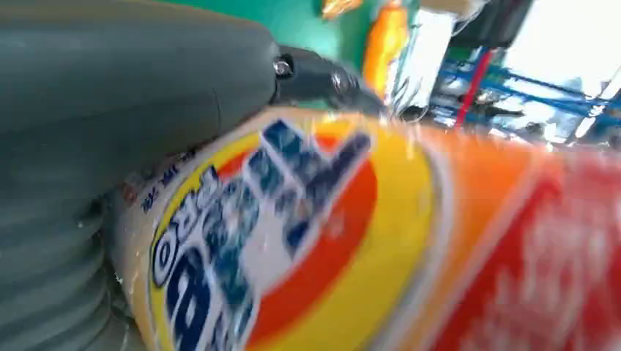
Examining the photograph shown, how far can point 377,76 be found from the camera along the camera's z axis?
1.852ft
